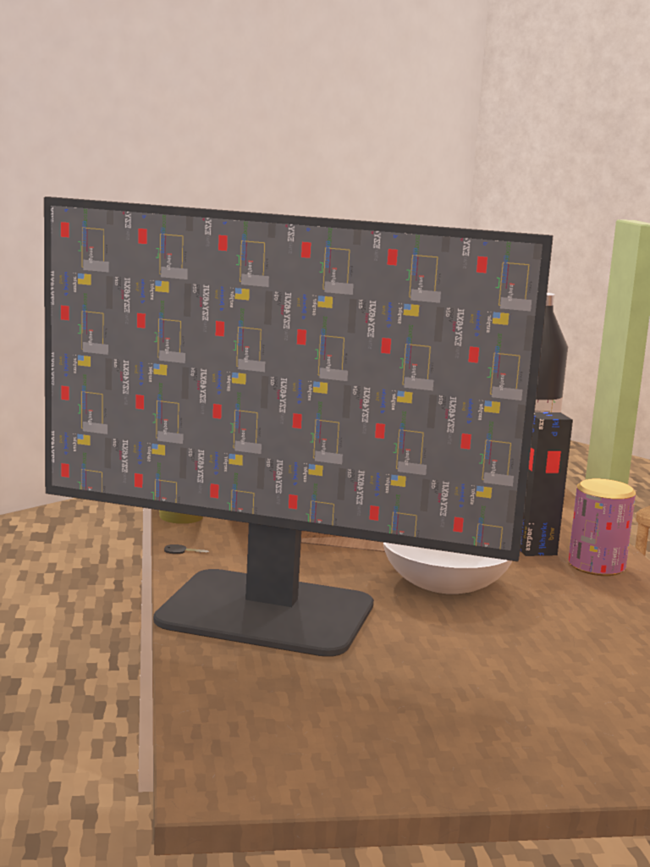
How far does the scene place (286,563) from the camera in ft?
4.21

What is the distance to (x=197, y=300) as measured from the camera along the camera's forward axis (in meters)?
1.23

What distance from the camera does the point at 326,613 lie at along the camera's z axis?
1.28 meters

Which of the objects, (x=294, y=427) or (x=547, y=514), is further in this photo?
(x=547, y=514)

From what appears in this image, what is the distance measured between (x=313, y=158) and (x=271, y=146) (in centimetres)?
25.5

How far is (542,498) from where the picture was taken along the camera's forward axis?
1.51 meters

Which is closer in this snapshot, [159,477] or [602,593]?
[159,477]

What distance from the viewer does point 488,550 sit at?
1207mm

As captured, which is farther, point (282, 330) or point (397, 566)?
point (397, 566)

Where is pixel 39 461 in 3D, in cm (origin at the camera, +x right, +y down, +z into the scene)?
(-101.4, 9.8, 407.5)

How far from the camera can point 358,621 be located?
1.26 metres

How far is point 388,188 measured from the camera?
517.7 cm

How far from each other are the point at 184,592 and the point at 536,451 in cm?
49.4

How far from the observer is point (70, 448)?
130.8cm

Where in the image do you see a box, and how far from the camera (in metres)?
(546, 483), 1.504 metres

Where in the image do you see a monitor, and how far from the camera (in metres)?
(292, 391), 1.222 metres

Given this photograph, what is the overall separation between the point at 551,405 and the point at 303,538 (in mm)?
469

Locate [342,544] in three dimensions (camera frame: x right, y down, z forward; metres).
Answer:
(0.023, 0.148, 1.524)

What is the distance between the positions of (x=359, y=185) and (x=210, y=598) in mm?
3945
